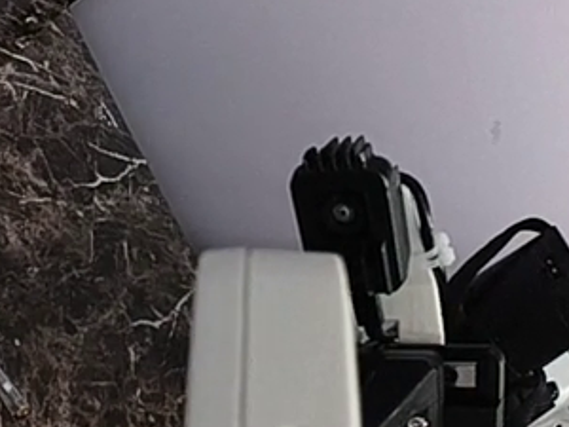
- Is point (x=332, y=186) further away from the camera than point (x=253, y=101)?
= no
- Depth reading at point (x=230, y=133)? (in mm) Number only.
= 862
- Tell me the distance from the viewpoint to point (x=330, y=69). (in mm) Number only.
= 817
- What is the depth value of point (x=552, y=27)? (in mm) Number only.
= 730
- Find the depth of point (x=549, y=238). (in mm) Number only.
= 298
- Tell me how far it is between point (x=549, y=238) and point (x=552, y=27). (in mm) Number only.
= 532
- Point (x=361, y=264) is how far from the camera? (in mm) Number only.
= 226
